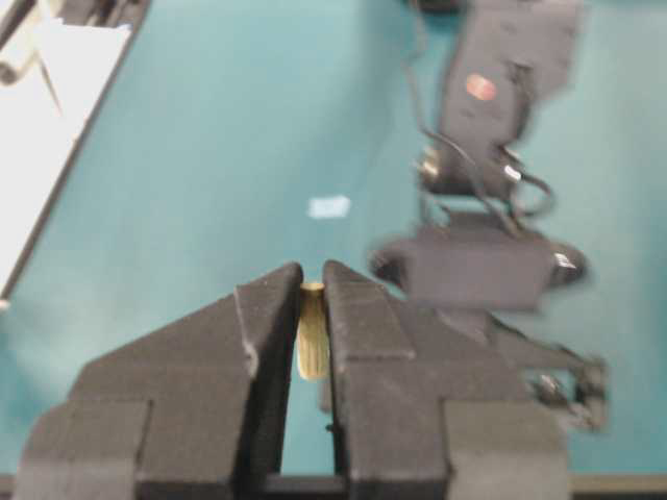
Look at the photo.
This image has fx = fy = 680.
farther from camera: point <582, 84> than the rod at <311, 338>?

yes

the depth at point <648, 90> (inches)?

about 22.9 inches

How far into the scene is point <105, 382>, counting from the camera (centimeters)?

about 8.4 centimeters

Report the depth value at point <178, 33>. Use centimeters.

about 66.8 centimeters

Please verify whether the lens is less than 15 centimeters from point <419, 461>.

yes

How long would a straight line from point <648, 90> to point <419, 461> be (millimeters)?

about 594 millimeters

